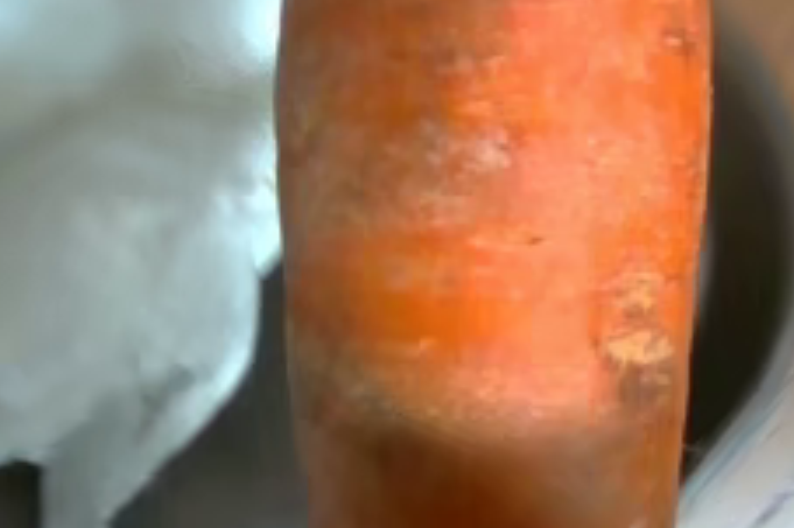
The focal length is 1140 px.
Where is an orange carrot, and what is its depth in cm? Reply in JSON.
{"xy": [494, 15], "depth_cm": 6.9}
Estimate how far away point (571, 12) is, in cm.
7.0
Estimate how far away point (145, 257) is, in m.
0.163
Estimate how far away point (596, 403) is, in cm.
7.4
